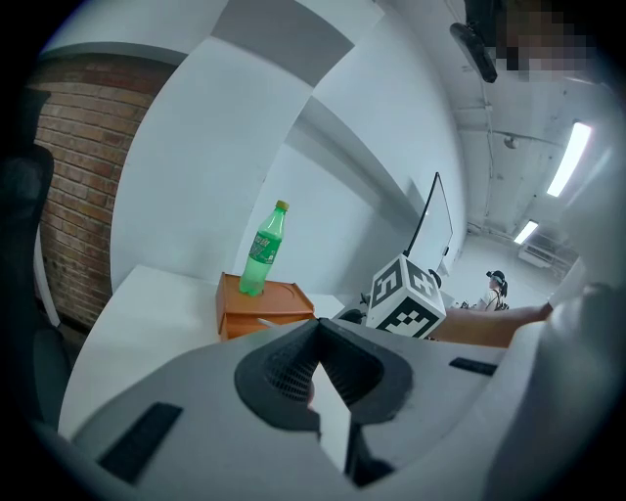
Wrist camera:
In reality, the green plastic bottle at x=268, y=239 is 5.7 centimeters wide.
